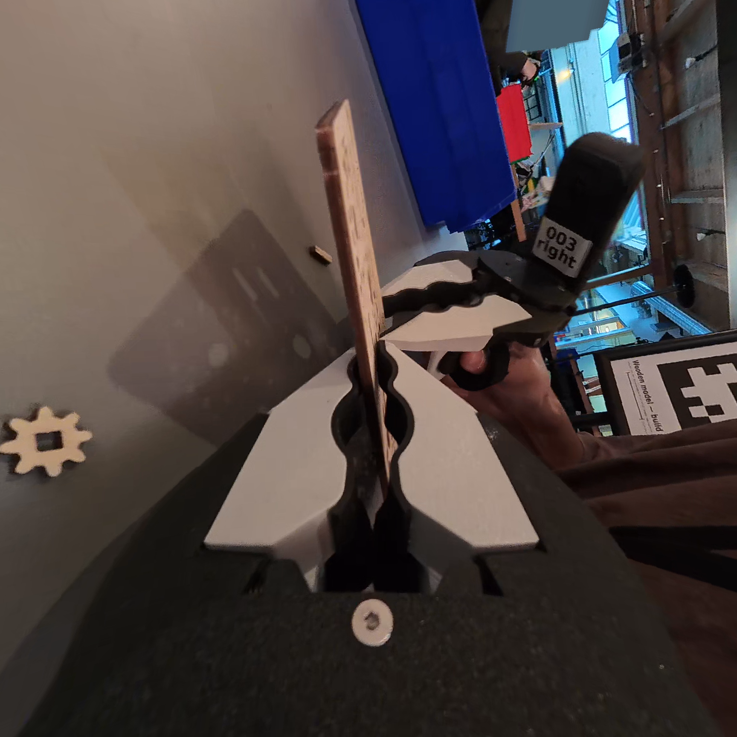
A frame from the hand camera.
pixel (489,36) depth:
149.7 cm
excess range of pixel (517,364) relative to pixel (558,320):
5.4 cm
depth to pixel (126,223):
10.6 cm
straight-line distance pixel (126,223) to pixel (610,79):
710.9 cm
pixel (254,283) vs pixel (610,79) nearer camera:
Pixel (254,283)
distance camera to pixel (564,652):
4.4 cm
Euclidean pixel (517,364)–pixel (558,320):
6.1 cm
